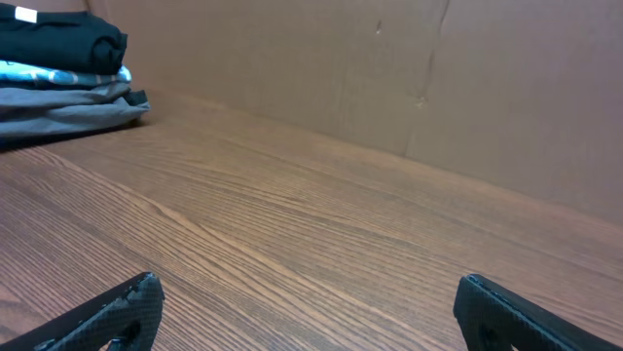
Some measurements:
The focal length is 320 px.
Point (210, 93) sits 30.8 in from the camera.
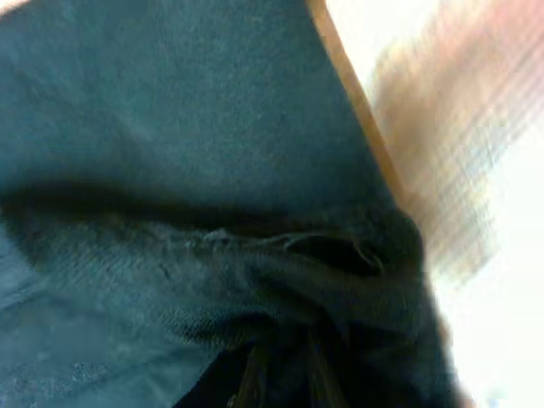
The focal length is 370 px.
Point (243, 185) sits 4.0 in from the camera.
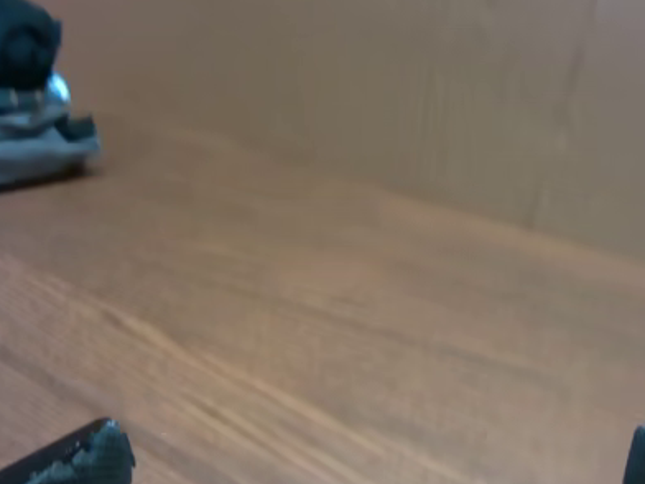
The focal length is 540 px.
Point (226, 226) sits 22.3 in from the camera.
